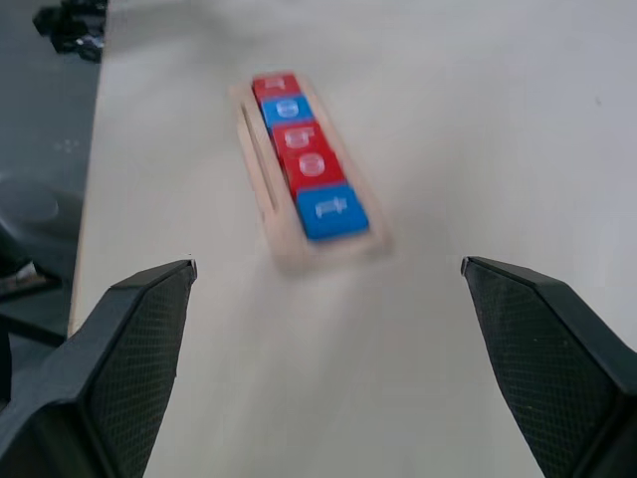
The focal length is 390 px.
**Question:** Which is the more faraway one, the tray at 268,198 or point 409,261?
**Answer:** The tray at 268,198.

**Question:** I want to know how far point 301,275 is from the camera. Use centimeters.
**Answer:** Around 19.4 cm.

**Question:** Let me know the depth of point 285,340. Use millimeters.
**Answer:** Around 172 mm.

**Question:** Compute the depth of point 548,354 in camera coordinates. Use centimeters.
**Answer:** Around 6.9 cm.

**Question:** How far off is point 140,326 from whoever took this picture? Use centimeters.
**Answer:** Around 7.0 cm.

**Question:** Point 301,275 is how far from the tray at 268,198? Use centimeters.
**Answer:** Around 5.8 cm.

